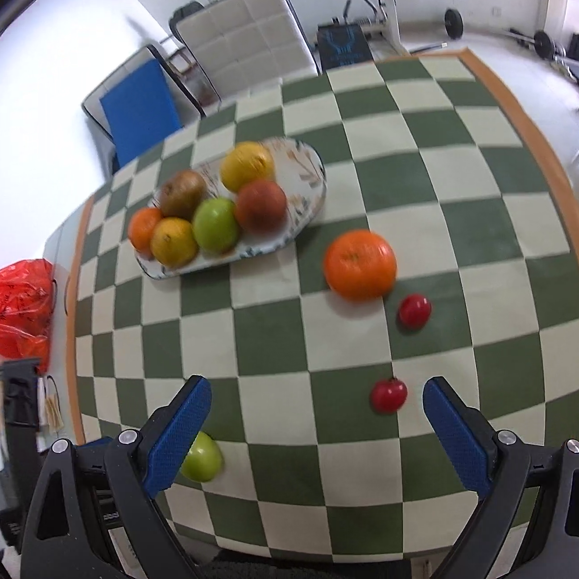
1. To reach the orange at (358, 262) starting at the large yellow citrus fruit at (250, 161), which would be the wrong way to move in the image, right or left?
Left
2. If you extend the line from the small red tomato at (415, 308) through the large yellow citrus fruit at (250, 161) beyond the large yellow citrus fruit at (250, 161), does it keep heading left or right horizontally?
Left
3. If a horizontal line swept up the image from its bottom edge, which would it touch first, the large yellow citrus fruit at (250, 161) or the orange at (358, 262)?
The orange
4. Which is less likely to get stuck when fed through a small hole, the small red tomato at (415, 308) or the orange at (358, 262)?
The small red tomato
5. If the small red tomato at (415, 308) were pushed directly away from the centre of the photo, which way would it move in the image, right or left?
Right
